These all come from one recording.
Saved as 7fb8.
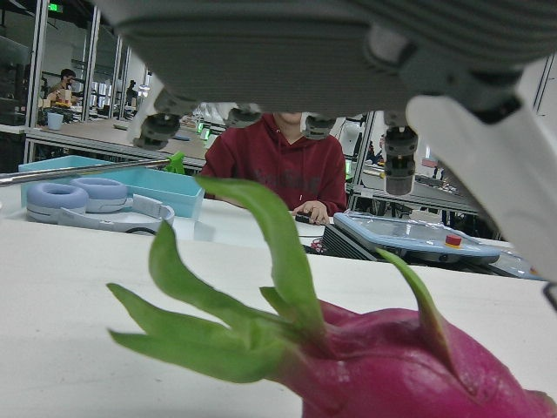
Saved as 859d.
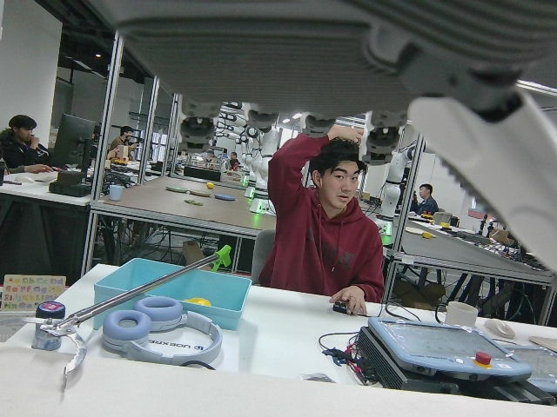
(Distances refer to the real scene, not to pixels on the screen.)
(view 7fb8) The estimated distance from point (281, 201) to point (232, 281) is 11.0in.
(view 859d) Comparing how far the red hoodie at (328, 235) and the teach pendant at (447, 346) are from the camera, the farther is the red hoodie.
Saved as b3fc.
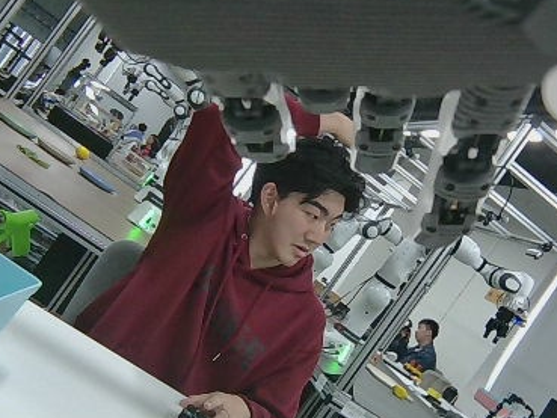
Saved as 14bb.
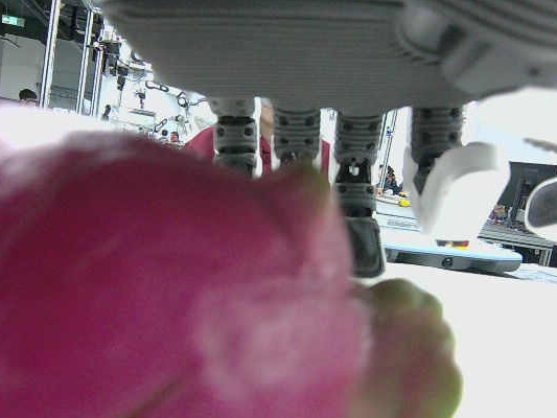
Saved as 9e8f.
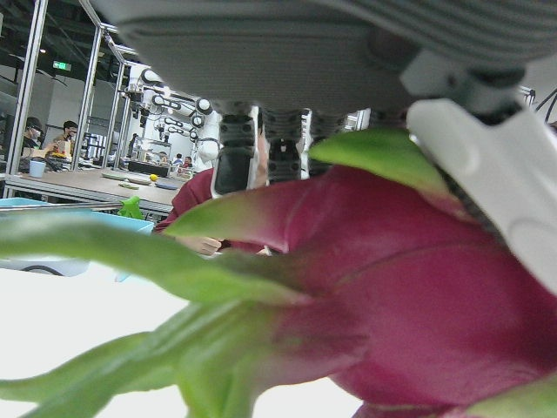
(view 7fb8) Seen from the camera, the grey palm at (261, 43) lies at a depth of 3.3in.
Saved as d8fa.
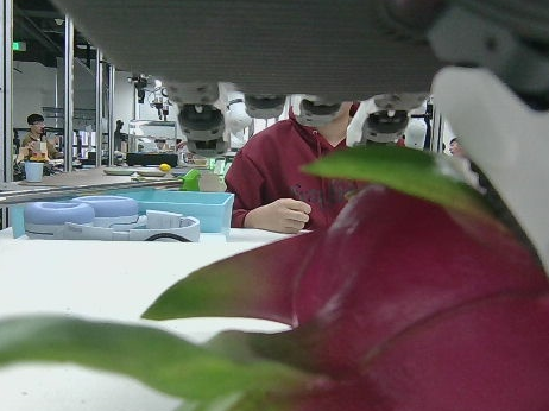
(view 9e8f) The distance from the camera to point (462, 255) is 3.6in.
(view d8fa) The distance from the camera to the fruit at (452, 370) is 4.0in.
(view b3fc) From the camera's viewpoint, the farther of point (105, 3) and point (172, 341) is point (172, 341).
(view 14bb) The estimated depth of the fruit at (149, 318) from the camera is 3.6in.
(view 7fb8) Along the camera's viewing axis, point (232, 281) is 17.7in out.
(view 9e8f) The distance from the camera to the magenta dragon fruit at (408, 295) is 3.7in.
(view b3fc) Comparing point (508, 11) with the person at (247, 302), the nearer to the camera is point (508, 11).
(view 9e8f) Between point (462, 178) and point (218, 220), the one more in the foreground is point (462, 178).
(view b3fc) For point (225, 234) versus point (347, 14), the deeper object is point (225, 234).
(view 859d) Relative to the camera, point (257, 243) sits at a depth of 68.4in.
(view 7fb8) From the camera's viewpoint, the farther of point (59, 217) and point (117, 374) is point (59, 217).
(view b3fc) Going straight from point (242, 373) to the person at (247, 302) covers 5.5in.
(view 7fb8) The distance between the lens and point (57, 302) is 13.3in.
